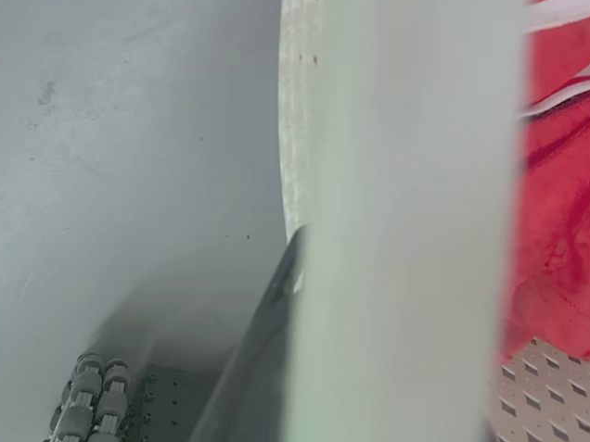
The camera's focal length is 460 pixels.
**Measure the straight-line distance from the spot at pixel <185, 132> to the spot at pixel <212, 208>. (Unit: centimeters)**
7.1 cm

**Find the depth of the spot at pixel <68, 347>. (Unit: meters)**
0.432 m

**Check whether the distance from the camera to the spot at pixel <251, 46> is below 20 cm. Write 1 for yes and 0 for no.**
0

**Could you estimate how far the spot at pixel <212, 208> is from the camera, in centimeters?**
41.2 cm

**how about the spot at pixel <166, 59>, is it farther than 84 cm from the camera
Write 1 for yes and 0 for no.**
0

